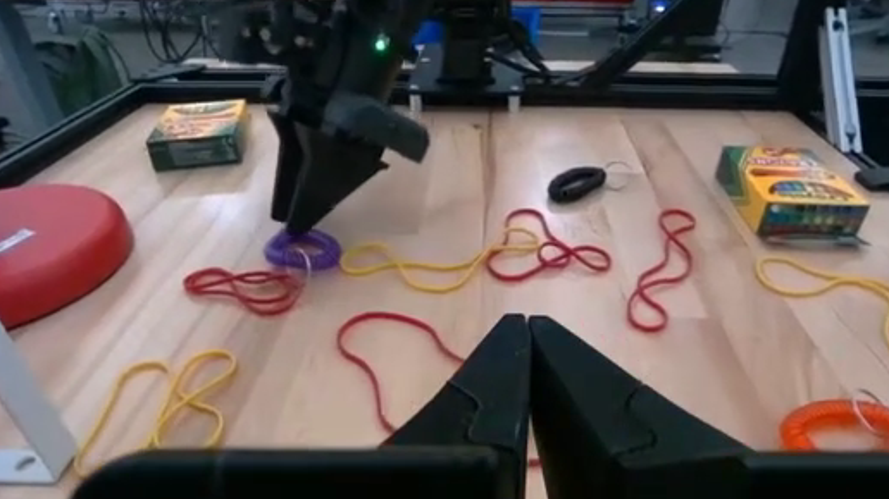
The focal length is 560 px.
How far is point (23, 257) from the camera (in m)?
0.325
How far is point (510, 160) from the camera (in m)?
0.500
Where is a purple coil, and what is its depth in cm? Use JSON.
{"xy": [314, 241], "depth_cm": 37.6}
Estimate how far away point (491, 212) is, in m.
0.423
